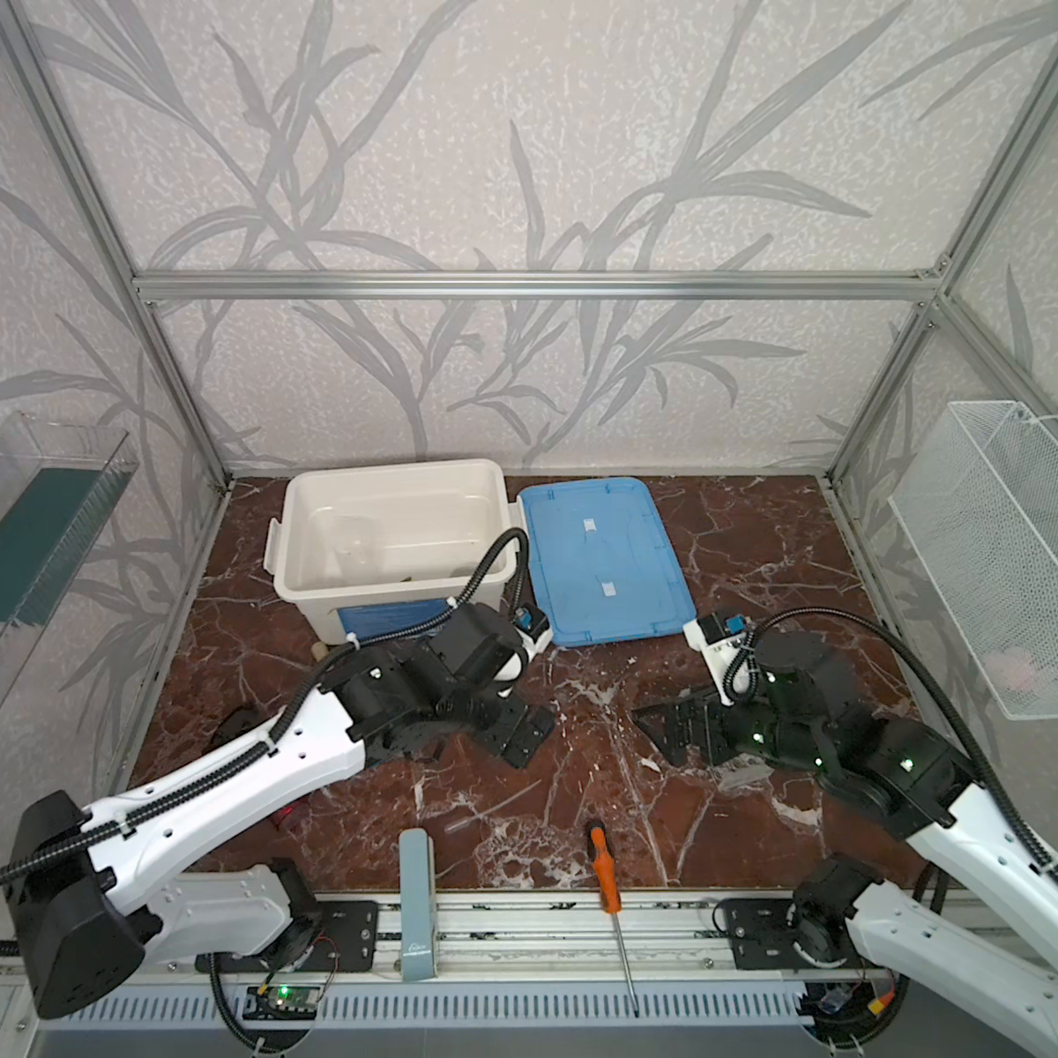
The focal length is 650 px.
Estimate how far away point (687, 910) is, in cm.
78.6
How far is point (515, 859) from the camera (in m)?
0.811
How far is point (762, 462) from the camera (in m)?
1.281
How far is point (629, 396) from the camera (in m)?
1.164
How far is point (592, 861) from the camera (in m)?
0.792
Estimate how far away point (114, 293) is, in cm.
94.4
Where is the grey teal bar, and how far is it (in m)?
(418, 848), 0.761 m
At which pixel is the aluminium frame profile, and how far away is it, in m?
(156, 286), 0.957 m
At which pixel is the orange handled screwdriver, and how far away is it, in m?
(600, 843), 0.793 m
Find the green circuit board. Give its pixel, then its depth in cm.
(261, 1002), 72.1 cm
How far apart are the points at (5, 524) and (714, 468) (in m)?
1.130
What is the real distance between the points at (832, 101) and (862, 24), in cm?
7.8
